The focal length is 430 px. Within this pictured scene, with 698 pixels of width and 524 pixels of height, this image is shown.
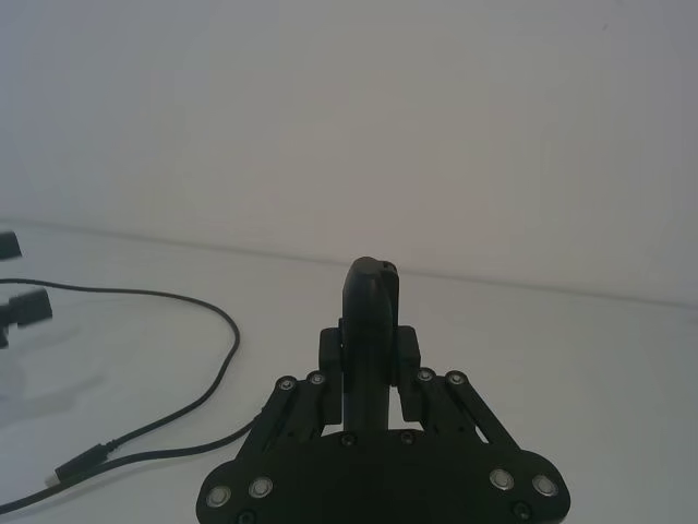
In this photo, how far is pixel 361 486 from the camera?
0.10 m

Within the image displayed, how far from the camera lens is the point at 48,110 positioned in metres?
0.57

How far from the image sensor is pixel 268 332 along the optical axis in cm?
41.3

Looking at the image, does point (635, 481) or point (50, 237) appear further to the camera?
point (50, 237)

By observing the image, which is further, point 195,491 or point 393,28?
point 393,28

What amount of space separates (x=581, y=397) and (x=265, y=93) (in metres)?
0.44

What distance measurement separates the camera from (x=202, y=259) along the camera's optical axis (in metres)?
0.55

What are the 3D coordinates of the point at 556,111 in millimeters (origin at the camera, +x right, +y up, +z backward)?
(213, 155, -440)

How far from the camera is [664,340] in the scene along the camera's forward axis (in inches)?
15.48

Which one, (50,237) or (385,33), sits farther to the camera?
(50,237)

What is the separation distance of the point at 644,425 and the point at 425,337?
0.17 m

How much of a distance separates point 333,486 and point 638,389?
331mm

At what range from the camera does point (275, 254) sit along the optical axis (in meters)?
0.57

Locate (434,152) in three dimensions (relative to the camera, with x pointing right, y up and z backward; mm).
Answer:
(95, 125, -489)

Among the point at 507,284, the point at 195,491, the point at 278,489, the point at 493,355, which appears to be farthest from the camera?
the point at 507,284

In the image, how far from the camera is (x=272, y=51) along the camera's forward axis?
0.47m

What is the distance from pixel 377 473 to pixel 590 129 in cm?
45.6

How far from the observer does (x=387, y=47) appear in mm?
446

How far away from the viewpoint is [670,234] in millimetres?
472

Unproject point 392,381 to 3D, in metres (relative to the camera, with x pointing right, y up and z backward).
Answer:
(0.015, -0.045, -0.161)

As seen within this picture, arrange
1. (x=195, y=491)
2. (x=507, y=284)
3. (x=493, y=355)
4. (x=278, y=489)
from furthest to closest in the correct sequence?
(x=507, y=284)
(x=493, y=355)
(x=195, y=491)
(x=278, y=489)

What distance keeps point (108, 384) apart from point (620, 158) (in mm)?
534

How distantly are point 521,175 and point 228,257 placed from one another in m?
0.37
